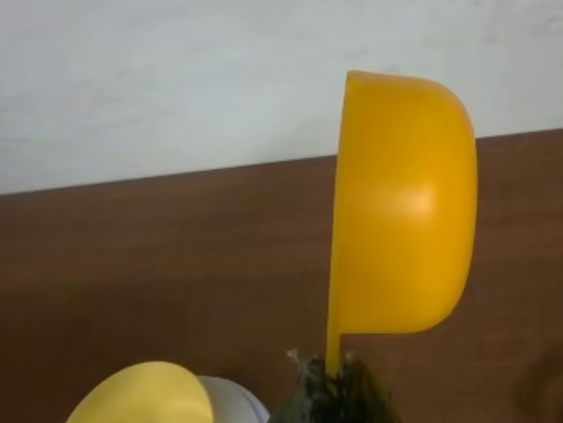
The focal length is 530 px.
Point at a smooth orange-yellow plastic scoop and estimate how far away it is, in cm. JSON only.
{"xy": [405, 168], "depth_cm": 9.9}
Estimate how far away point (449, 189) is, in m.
0.101
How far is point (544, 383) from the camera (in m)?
0.376
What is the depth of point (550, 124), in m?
0.527
